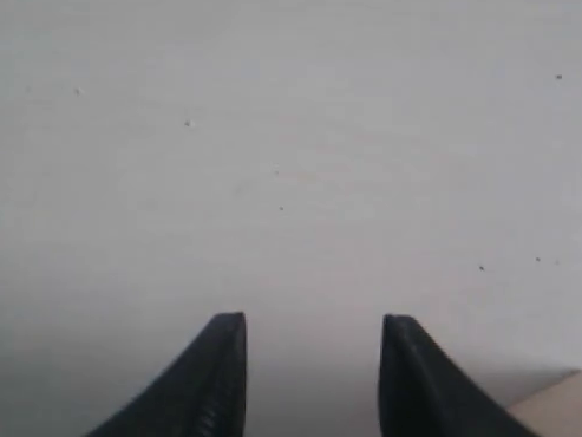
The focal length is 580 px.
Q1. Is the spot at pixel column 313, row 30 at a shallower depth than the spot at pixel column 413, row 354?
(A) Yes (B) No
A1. B

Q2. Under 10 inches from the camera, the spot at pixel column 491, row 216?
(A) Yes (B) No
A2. A

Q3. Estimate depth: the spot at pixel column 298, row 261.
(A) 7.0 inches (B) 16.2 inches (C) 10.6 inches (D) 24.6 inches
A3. A

